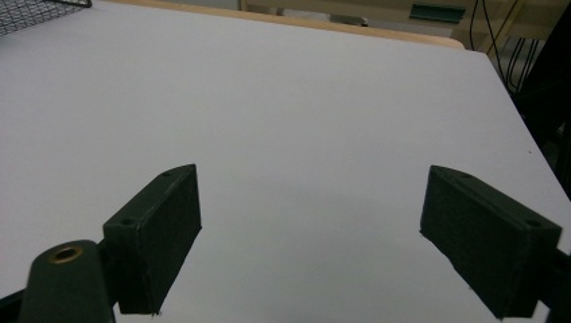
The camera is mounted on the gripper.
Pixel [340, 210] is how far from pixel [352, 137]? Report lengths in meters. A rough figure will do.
0.08 m

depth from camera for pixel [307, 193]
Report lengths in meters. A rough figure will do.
0.20 m

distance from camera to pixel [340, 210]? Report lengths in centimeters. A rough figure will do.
19 cm

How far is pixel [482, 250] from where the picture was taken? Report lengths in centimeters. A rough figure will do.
7 cm

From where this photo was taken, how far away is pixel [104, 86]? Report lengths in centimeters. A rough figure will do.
29 cm

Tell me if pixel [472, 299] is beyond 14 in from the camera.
no

